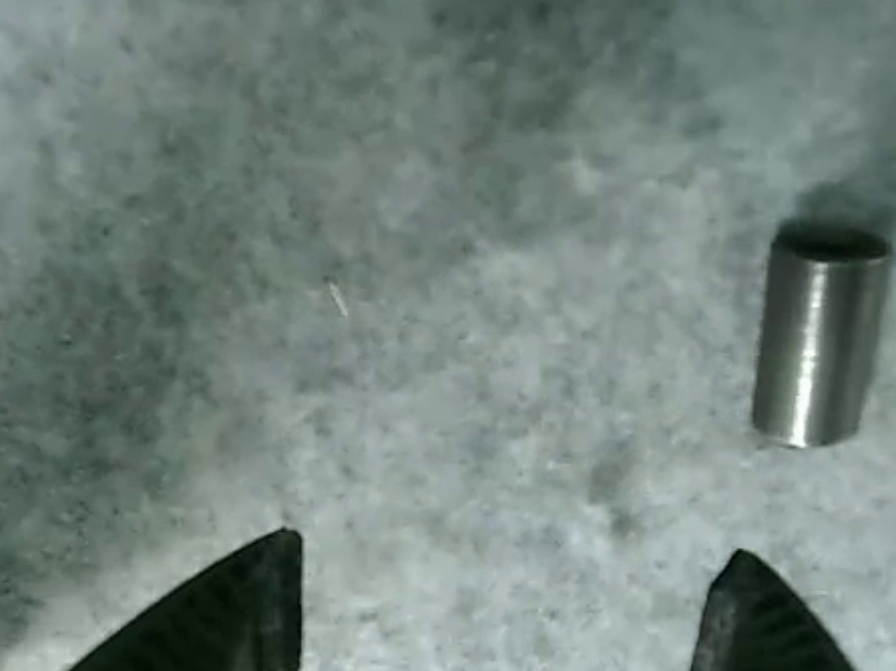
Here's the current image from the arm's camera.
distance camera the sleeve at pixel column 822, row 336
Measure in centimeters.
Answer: 15.1 centimeters
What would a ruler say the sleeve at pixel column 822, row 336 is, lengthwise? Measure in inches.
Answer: 1.5 inches
